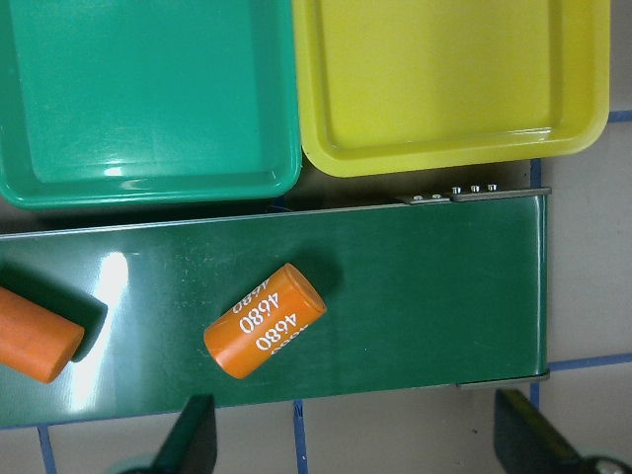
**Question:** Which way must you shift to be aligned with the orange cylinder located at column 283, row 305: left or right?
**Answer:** Left, I think.

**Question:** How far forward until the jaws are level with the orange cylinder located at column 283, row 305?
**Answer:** About 16.6 cm, forward only.

